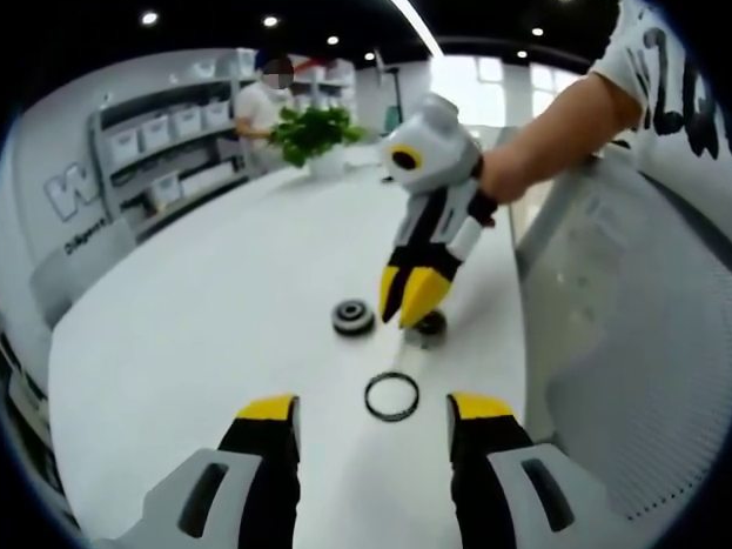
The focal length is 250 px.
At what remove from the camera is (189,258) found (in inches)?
18.66

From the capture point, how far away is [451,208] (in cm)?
18.7

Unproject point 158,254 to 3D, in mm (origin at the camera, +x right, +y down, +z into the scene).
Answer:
(-616, -64, 549)

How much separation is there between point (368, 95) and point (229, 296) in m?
5.296

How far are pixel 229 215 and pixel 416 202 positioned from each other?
0.679 meters

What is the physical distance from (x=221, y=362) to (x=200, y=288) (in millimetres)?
193

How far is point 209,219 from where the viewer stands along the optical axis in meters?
0.725

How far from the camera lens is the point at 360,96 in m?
4.215

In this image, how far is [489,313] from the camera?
243 mm

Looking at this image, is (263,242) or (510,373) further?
(263,242)

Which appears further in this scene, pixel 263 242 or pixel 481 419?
pixel 263 242

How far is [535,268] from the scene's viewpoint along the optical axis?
0.307 meters

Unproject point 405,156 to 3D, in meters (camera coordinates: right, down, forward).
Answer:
(0.033, -0.098, 0.190)

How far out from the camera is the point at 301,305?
11.50 inches

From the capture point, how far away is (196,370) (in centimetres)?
21.4

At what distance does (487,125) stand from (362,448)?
5358mm

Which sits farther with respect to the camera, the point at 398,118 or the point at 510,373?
the point at 398,118
